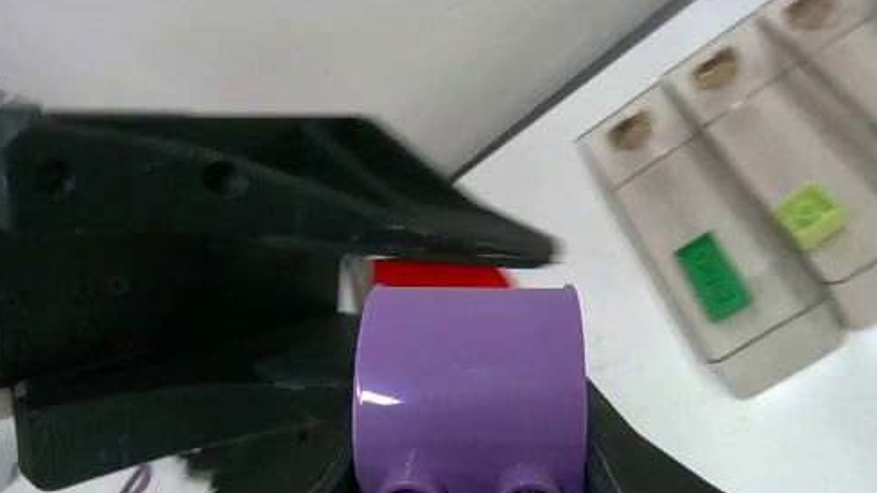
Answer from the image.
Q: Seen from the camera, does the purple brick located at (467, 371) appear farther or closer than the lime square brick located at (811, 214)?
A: closer
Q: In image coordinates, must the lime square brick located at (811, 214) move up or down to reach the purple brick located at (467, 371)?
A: down
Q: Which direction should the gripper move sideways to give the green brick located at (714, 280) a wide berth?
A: left
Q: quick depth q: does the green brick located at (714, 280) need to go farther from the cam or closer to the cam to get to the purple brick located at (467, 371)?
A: closer
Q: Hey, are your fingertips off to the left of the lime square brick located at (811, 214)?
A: yes
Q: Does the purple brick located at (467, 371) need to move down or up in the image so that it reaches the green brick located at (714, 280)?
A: up
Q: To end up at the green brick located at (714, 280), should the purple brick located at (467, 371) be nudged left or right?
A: right
